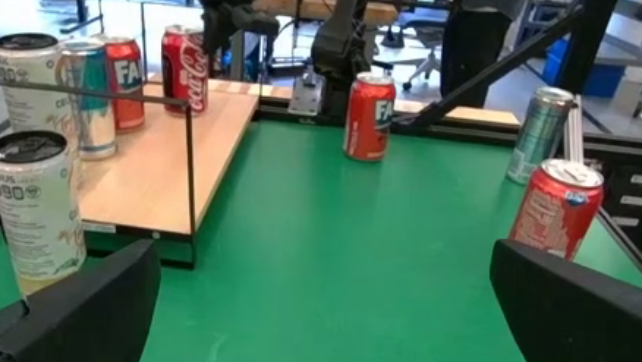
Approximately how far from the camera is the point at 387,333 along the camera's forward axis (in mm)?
434

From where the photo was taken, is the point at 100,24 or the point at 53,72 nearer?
the point at 53,72

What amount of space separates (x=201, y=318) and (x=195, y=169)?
0.200m

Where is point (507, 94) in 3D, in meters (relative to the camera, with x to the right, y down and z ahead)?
(1.242, -0.579, 3.271)

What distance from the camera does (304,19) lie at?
1923mm

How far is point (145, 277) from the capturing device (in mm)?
94

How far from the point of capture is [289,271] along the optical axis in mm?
490

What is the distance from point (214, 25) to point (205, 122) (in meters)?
0.140

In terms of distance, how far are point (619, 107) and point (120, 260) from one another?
4.253 m

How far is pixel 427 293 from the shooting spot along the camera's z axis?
48.6 cm

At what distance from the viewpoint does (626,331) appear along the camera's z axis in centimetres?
7.4

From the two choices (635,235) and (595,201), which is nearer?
(595,201)

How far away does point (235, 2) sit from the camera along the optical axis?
1.934ft

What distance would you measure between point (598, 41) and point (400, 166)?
0.351 meters

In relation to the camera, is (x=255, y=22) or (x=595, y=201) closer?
(x=595, y=201)

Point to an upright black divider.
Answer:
[191, 145]

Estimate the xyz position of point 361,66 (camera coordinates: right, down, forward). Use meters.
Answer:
(0.064, -0.187, 0.782)

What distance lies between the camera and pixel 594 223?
0.642 m
